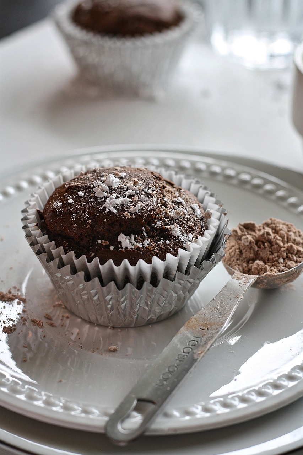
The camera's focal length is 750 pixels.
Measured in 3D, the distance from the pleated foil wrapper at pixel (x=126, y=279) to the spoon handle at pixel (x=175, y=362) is 1.7 inches.
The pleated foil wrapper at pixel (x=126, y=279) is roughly 2.7 inches across.
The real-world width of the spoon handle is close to 0.4 inches.
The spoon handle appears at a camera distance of 10.1 inches.
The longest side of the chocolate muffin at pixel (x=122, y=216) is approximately 2.6 inches.
